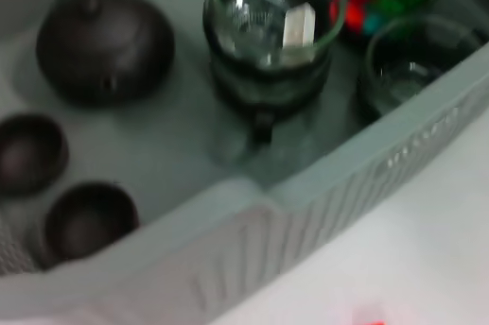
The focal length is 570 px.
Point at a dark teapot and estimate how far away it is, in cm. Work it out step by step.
Pixel: (104, 43)
Endpoints: (52, 10), (156, 86)
Span in pixels = sqrt((156 - 52)^2 + (86 - 10)^2) = 129 px
True span: about 7.3 cm
Depth = focal length * true span / span in pixels = 570 * 7.3 / 129 = 32.3 cm
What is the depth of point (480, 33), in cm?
36.3
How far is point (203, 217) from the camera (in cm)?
14.6
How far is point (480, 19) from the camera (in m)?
0.414
